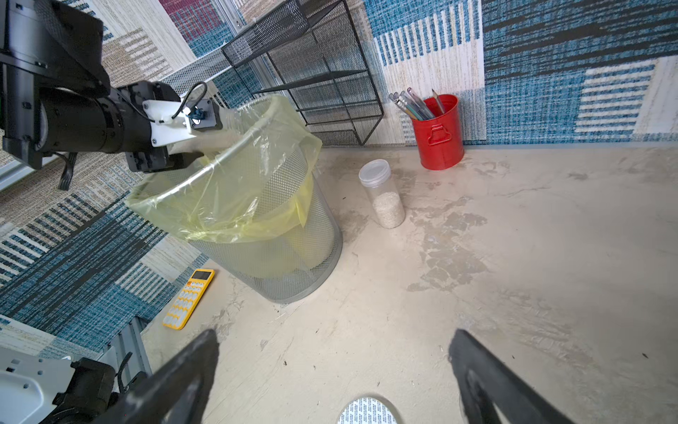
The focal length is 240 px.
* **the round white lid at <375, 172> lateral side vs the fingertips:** right
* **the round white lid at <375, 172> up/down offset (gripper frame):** 43 millimeters down
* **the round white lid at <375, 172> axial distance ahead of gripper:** 333 millimeters
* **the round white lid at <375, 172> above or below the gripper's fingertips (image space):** above
